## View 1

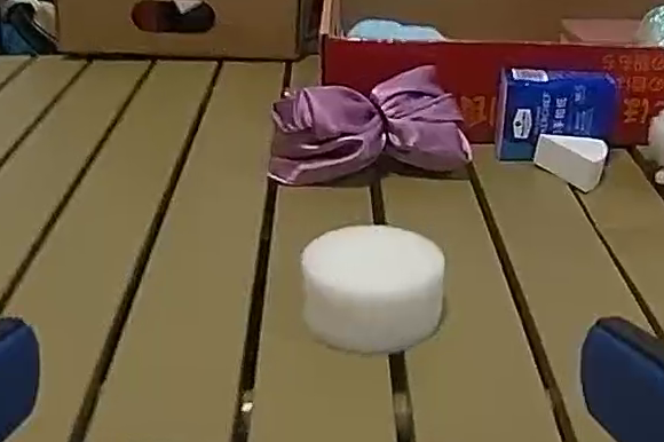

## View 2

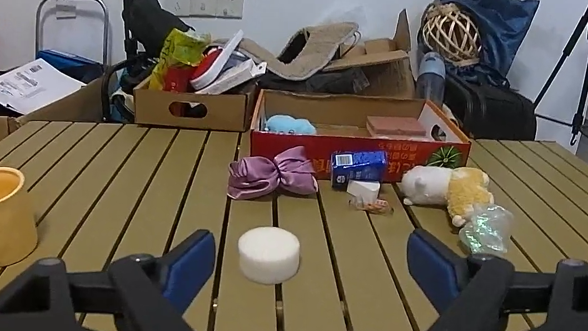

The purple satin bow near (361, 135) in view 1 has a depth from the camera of 48.3 cm.
